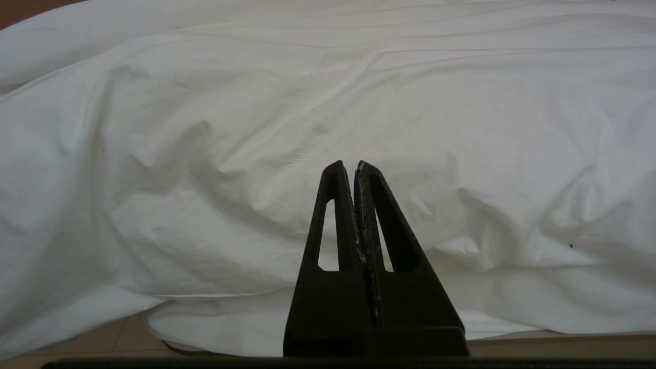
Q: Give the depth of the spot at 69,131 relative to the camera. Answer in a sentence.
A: It's about 305 mm away.
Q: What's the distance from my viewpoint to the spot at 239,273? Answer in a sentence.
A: The camera is 329 mm from the spot at 239,273.
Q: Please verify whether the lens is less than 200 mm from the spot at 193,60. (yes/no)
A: No
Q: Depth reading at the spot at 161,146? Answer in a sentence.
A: The camera is 316 mm from the spot at 161,146.
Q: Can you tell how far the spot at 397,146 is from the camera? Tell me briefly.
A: Maybe 280 mm.
